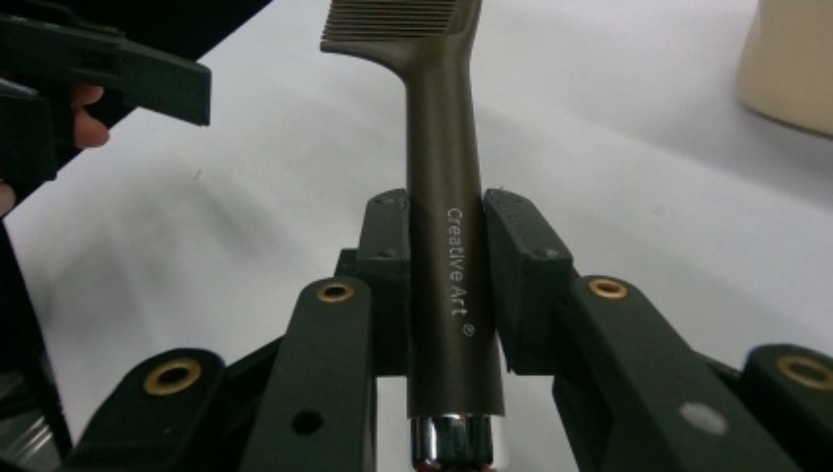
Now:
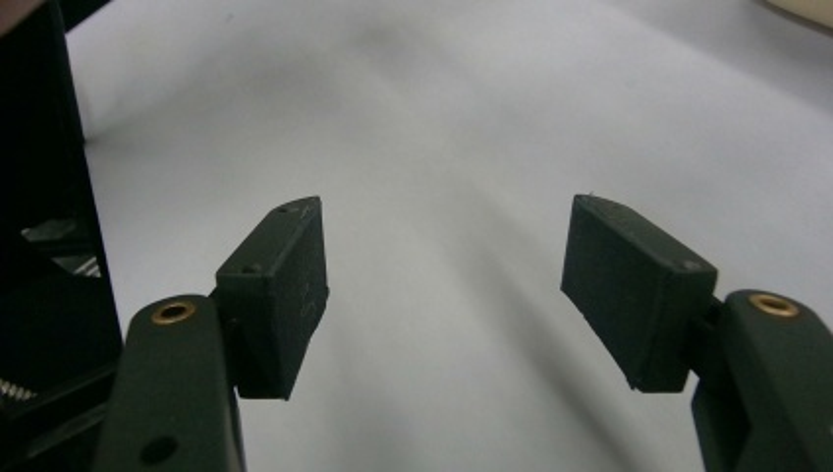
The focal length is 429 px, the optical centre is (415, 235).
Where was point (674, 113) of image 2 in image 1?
[716, 240]
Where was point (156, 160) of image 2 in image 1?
[136, 352]
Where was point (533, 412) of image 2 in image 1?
out of view
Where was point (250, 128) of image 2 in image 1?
[244, 302]
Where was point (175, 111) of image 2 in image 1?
[152, 286]
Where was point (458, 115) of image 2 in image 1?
hidden
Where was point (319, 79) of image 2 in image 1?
[312, 235]
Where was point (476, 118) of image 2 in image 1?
hidden
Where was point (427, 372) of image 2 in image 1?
out of view
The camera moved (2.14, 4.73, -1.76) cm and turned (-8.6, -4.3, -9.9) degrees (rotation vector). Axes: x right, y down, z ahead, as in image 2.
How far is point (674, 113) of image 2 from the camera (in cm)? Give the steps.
Same point in image 1: (716, 240)
Lens distortion: small
With the camera's turn undone = (716, 240) rotated by (8.6, 4.3, 9.9) degrees = (767, 232)
Disparity in y = 232 - 113 = 119 px
Pixels from centre = 232 - 235 = -3 px
Depth = (focal length * move down - pixels from centre * move ahead) / disparity = (429 * 4.73 - (-3) * (-1.76)) / 119 = (2029.17 - 5.28) / 119 = 2023.89 / 119 = 17.0 cm
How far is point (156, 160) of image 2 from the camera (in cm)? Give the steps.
Same point in image 1: (136, 352)
Lens distortion: small
With the camera's turn undone = (136, 352) rotated by (8.6, 4.3, 9.9) degrees = (175, 238)
Disparity in y = 238 - 160 = 78 px
Pixels from centre = 238 - 235 = 3 px
Depth = (focal length * move down - pixels from centre * move ahead) / disparity = (429 * 4.73 - 3 * (-1.76)) / 78 = (2029.17 - (-5.28)) / 78 = 2034.45 / 78 = 26.1 cm
